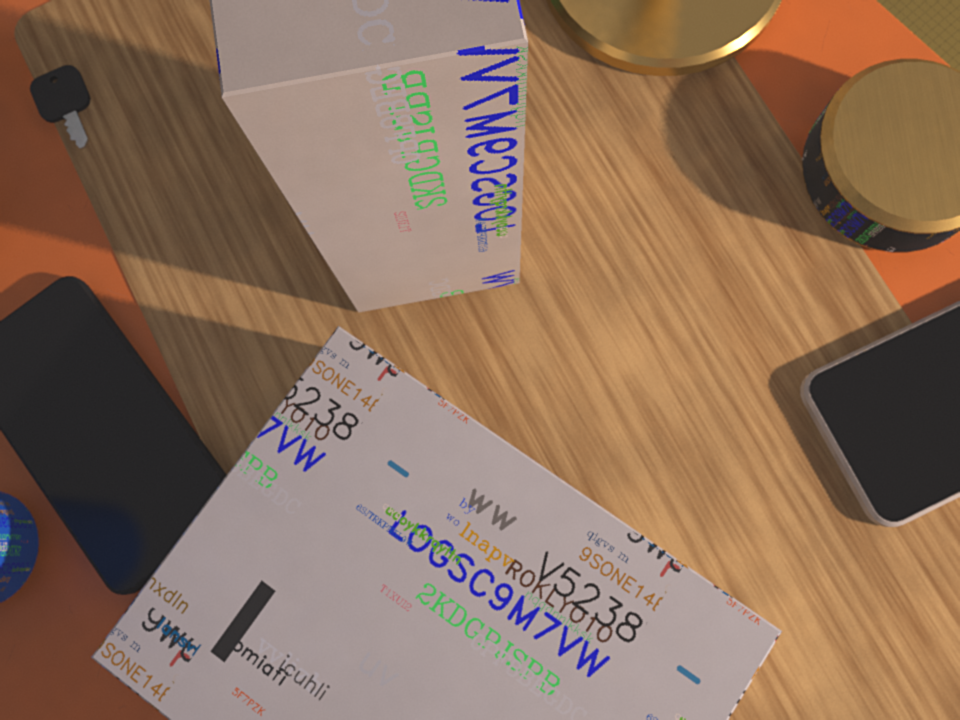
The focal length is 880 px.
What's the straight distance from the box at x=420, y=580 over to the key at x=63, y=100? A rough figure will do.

~12 inches

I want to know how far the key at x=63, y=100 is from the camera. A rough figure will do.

~18 inches

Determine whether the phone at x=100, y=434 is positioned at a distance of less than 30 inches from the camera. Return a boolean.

True

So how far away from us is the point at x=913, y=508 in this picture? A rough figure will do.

~15 inches

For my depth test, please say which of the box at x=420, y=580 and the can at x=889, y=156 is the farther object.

The can

